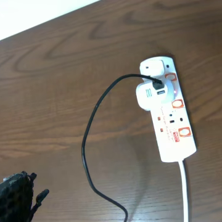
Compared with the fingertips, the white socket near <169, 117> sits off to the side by 8.3cm to the right.
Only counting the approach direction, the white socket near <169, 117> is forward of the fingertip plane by 26.4cm.
